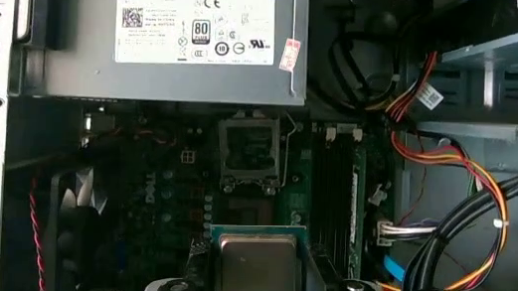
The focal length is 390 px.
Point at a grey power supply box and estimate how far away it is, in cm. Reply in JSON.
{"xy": [177, 19], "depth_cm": 19.3}
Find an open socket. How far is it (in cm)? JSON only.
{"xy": [249, 150], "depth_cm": 33.2}
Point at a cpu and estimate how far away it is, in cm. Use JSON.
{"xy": [258, 275], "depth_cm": 15.1}
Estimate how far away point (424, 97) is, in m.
0.290
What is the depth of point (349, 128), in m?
0.322
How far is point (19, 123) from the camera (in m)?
0.196
